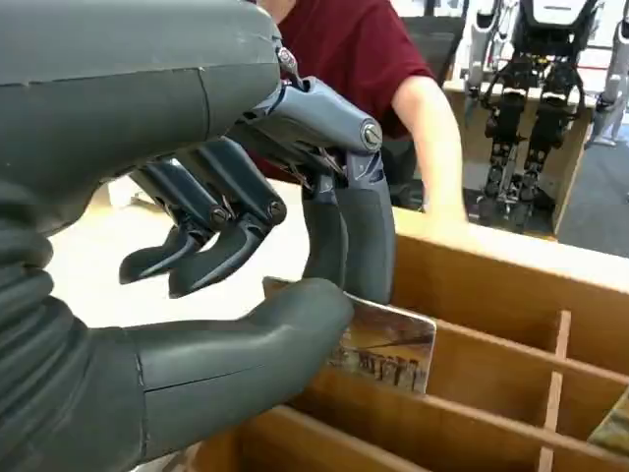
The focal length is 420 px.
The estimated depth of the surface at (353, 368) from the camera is 135 millimetres.
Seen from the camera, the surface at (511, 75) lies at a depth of 1632 millimetres.
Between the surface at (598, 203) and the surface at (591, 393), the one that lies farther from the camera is the surface at (598, 203).
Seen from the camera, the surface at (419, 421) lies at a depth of 132 millimetres.
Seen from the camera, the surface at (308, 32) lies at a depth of 638 millimetres.
